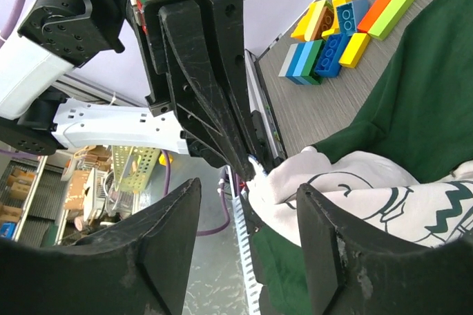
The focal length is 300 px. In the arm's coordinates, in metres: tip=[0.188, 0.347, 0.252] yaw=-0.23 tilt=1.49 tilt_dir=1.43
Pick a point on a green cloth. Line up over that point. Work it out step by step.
Green cloth: at (459, 85)
Where the gripper would land: (424, 261)
Offset right in the image: about 0.087 m
Offset up in the image: about 0.163 m
Image right, in the arm's axes = (cos(yaw), sin(yaw)) = (cos(-0.23), sin(-0.23)) = (0.974, -0.228)
Image up, in the arm's axes = (-sin(yaw), cos(yaw)) = (0.228, 0.974)
Move = offset right * image right + offset up * image up = 0.087 * (0.974, -0.228) + 0.163 * (0.228, 0.974) = (0.122, 0.139) m
New position = tip + move = (0.188, 0.347) + (0.122, 0.139) = (0.310, 0.486) m
Distance to move = sqrt(0.122^2 + 0.139^2) = 0.185 m
Lined up already (within 0.02 m)? 0.185 >= 0.02, so no
